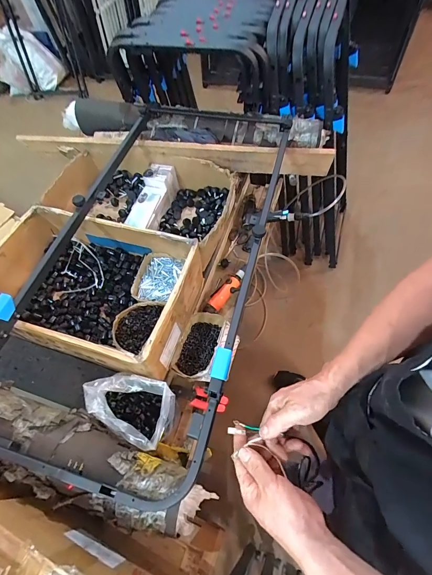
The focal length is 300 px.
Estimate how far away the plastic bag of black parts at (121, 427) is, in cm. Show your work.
Edge pixels: (85, 408), (175, 408)
Physical size ≈ 19.6 cm
Size in the image = 175 - 85 = 90 px
Depth = focal length · physical size / size in the image = 300 · 19.6 / 90 = 65.3 cm
